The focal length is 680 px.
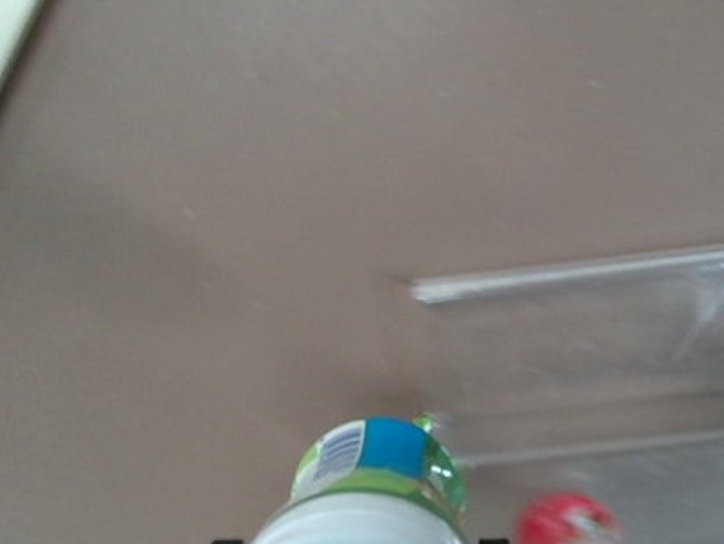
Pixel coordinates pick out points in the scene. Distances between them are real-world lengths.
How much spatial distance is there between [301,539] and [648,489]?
1.172 ft

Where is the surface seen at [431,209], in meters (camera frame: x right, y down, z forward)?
(0.042, -0.036, 0.409)

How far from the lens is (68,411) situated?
45.2 cm

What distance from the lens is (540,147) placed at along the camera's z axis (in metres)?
0.398

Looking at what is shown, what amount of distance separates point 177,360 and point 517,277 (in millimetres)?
220

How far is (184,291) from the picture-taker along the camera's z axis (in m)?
0.433

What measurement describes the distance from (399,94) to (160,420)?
0.834 feet

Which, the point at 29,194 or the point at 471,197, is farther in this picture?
the point at 29,194

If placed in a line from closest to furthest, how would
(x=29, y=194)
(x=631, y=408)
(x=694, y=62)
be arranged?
(x=694, y=62)
(x=631, y=408)
(x=29, y=194)

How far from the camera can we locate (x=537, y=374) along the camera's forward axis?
0.414 meters

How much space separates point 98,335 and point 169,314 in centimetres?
4.9

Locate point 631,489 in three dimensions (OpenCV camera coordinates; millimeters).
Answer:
(172, 139, 415)

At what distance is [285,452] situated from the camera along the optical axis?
43.8 cm

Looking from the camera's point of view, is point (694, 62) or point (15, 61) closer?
point (694, 62)

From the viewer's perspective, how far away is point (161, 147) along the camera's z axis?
1.388ft

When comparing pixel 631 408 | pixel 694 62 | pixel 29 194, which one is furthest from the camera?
pixel 29 194

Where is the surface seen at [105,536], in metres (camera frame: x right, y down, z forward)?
(-0.174, 0.180, 0.460)

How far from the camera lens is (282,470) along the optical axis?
44.0cm

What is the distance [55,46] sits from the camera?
0.423 m

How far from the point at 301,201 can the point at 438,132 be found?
90mm

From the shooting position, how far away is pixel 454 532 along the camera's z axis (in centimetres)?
13.8

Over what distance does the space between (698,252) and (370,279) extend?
0.643 feet
